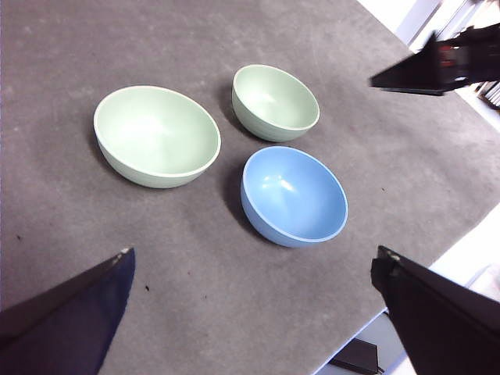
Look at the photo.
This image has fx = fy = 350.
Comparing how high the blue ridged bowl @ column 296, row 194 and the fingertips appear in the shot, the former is higher.
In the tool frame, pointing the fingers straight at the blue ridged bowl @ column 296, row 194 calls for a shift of 55 millimeters right and 104 millimeters down.
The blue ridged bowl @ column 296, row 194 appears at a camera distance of 478 millimeters.
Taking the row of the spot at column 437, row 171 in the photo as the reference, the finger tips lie below it.
